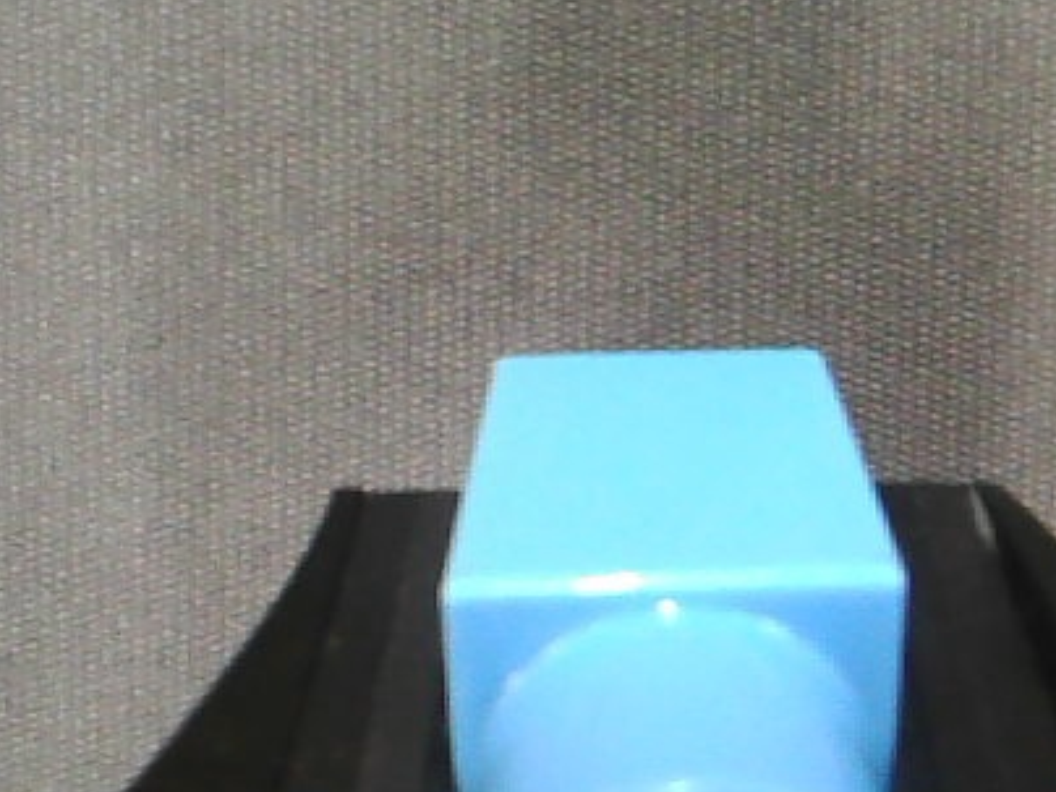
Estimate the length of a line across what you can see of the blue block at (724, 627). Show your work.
Physical size ≈ 2.8 cm
Opposite edges: (445, 630), (903, 626)
Apparent size = sqrt((903 - 445)^2 + (630 - 626)^2) = 458 px
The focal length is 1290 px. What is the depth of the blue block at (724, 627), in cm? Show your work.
Distance = focal length * physical size / apparent size = 1290 * 2.8 / 458 = 7.9 cm
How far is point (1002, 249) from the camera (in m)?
0.198
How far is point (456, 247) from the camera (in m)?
0.199
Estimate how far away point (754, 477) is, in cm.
9.1
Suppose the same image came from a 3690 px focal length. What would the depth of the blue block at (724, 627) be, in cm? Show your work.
Distance = focal length * physical size / apparent size = 3690 * 2.8 / 458 = 22.6 cm
